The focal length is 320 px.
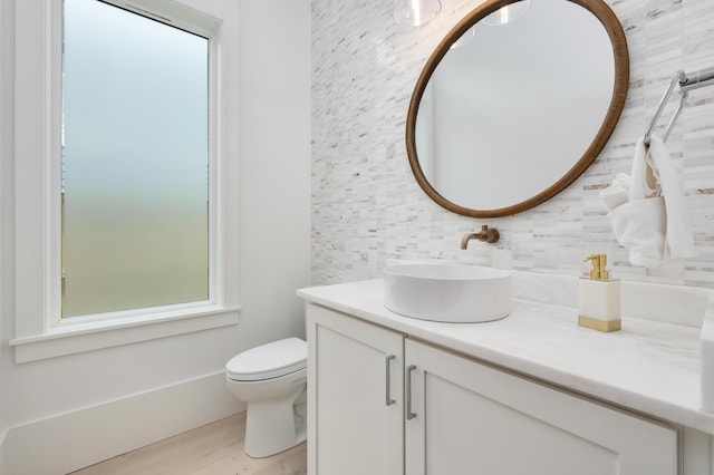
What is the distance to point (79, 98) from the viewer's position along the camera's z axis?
5.17 ft

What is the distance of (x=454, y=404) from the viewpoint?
2.37ft

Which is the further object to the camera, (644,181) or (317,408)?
(317,408)

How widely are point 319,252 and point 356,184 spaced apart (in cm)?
58

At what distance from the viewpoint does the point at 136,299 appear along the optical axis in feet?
5.66

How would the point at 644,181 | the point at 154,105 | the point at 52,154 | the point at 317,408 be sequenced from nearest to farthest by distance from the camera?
the point at 644,181, the point at 317,408, the point at 52,154, the point at 154,105

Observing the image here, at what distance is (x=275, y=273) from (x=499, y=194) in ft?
4.73

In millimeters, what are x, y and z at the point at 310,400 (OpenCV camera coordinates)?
(-169, 595, 1182)

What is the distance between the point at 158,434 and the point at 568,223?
6.77 ft

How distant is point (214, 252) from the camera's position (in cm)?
195

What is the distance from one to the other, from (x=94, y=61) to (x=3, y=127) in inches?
21.1

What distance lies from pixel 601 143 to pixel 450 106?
590 mm

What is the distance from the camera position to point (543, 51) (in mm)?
1061

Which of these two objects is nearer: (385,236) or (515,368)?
(515,368)

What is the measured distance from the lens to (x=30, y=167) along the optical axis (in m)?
1.38

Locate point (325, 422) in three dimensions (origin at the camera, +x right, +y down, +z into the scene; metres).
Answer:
(-0.11, 0.64, 1.12)

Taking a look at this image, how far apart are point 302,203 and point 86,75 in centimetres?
127

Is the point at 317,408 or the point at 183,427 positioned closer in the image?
the point at 317,408

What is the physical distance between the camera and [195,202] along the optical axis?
75.7 inches

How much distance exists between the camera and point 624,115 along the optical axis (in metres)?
0.89

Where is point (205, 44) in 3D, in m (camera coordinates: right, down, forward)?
(-0.90, -1.16, 1.94)

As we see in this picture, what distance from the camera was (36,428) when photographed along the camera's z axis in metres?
1.39

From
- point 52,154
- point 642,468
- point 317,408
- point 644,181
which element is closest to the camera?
point 642,468
